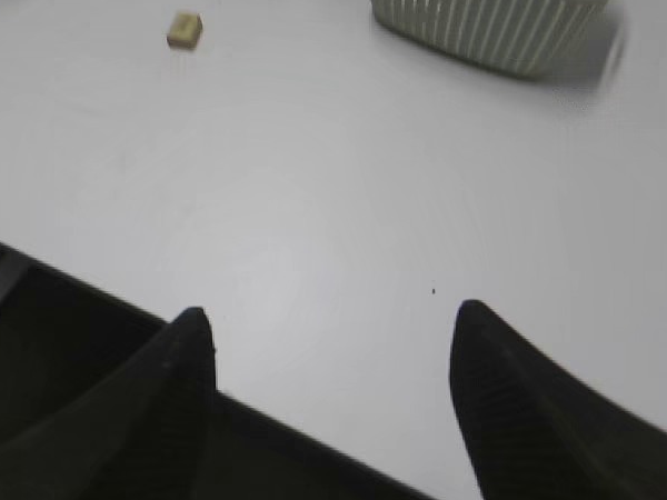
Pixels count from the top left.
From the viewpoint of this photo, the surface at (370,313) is 36.1 centimeters away.
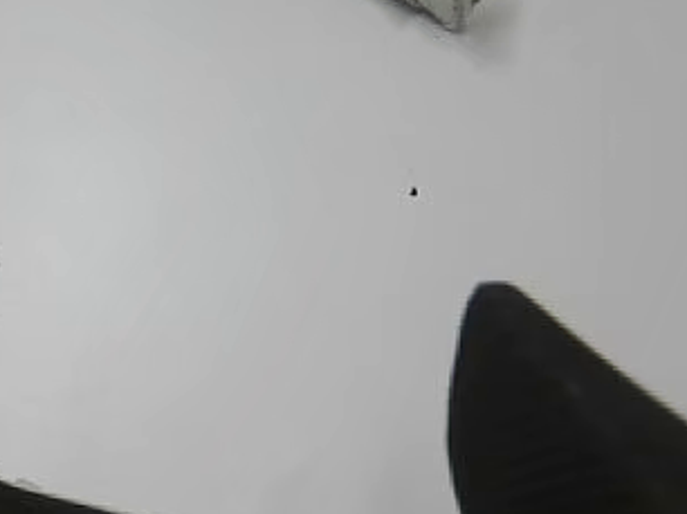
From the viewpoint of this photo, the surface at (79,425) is 32.4 centimeters away.
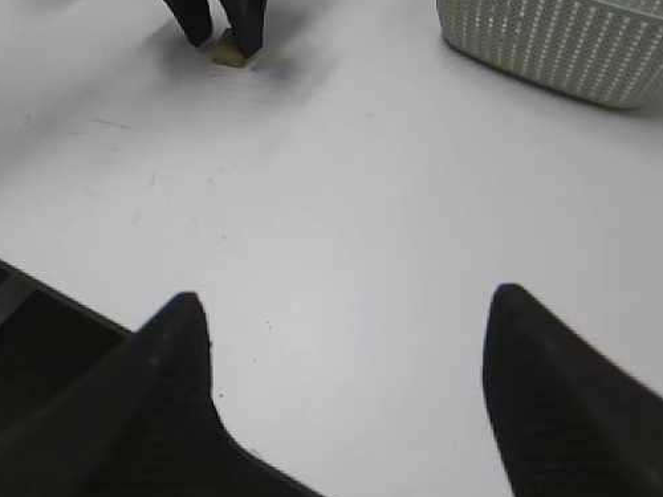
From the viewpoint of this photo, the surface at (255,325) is 37.6 centimeters away.
